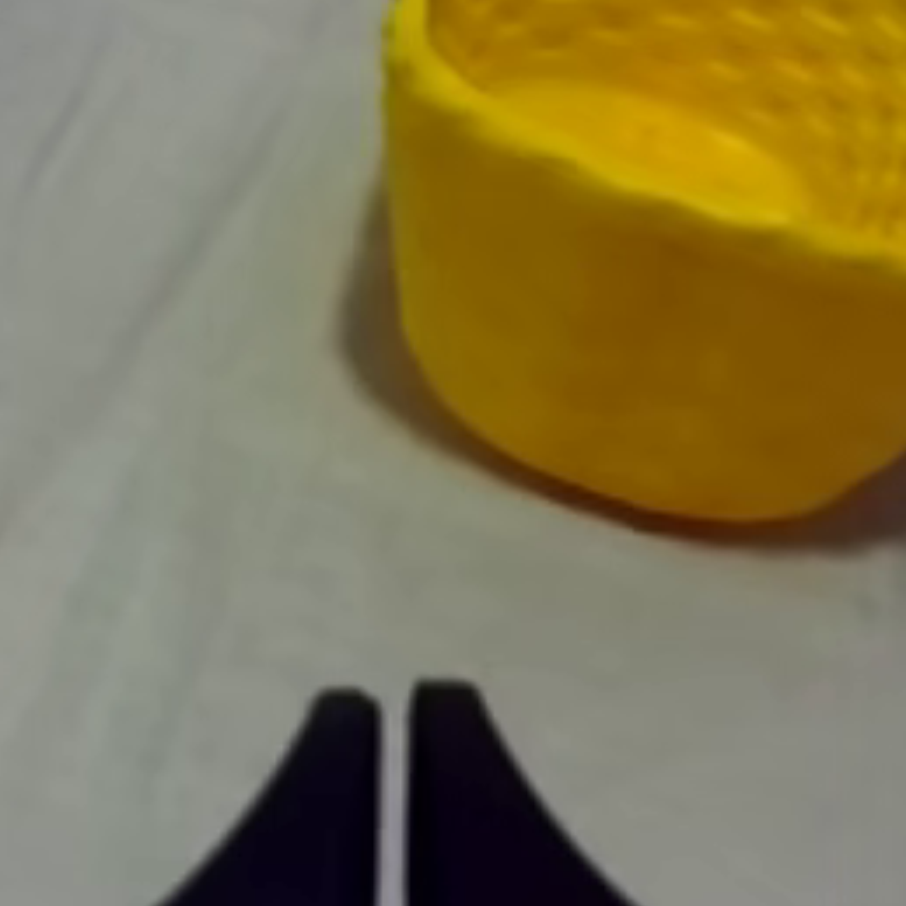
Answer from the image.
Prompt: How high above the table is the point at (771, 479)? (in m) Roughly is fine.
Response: 0.03 metres

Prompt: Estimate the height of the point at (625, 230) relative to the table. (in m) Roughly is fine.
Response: 0.10 metres

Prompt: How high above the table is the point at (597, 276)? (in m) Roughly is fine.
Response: 0.08 metres

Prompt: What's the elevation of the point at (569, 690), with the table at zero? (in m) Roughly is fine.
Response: 0.00 metres

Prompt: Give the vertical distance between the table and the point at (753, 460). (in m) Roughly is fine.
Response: 0.04 metres

